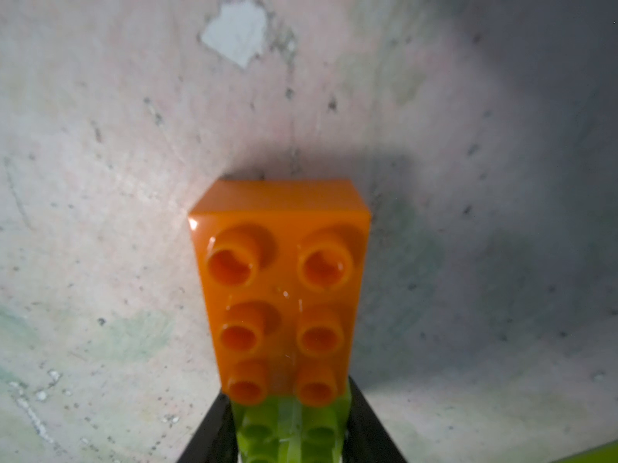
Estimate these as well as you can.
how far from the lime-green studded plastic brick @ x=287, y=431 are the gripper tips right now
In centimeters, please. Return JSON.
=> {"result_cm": 2.4}
